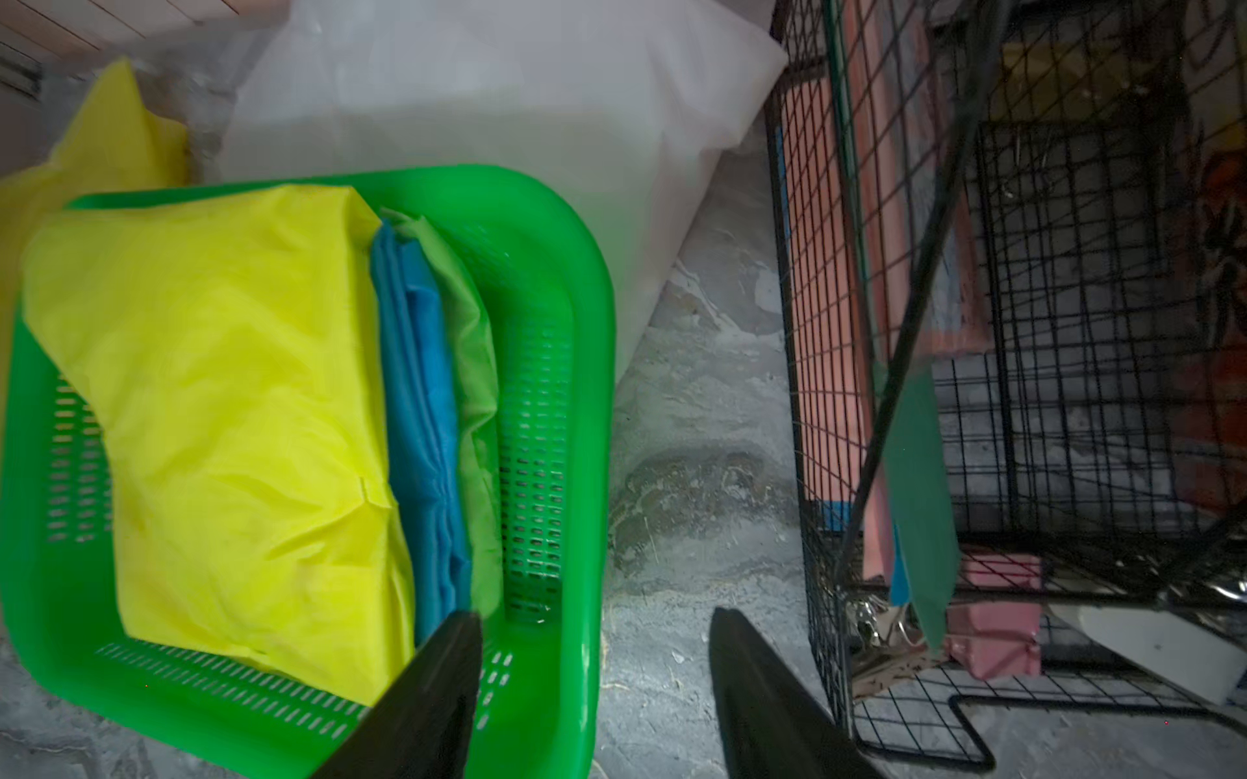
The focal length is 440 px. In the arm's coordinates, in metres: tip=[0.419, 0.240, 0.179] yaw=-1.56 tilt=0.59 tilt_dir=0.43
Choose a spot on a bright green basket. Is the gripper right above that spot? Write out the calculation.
Bright green basket: at (244, 718)
Spot straight below the gripper: (682, 498)
Offset right in the image: about -0.213 m
Offset up in the image: about -0.099 m
Image right, in the arm's axes = (cos(yaw), sin(yaw)) = (cos(-1.56), sin(-1.56)) = (0.011, -1.000)
Image up, in the arm's axes = (-sin(yaw), cos(yaw)) = (1.000, 0.011)
Move = offset right * image right + offset up * image up = -0.213 * (0.011, -1.000) + (-0.099) * (1.000, 0.011) = (-0.101, 0.212) m
Target = tip + move = (0.419, 0.240) + (-0.101, 0.212) = (0.318, 0.452) m
Length of the move = sqrt((-0.101)^2 + 0.212^2) = 0.235 m
Lined up (within 0.02 m)? 0.235 >= 0.02, so no
